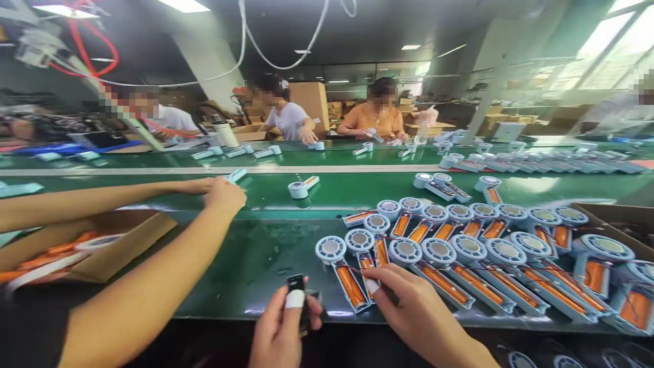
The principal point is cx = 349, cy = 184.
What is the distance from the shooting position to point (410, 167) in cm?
80.4

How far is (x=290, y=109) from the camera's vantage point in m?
1.282

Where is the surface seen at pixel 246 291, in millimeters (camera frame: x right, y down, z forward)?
(-187, 259, 294)

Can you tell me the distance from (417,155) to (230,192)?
1156 millimetres

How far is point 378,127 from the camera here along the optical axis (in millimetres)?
1258

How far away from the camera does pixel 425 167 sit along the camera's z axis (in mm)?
794

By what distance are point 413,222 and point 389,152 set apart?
1.479 meters

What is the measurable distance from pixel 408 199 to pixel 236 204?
0.444m

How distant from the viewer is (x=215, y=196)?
14.92 inches

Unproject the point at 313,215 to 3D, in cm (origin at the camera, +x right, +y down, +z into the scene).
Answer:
(-10.6, 12.3, 48.1)

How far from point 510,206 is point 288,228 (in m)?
0.571

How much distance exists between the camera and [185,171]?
803 millimetres

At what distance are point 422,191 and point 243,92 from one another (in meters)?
6.702

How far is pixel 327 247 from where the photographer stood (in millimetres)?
311

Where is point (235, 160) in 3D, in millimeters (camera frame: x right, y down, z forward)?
(-727, -200, 1034)

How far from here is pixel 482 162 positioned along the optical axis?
0.720 m

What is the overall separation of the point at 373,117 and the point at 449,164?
31.87 inches

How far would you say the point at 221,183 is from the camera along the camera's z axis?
419 millimetres
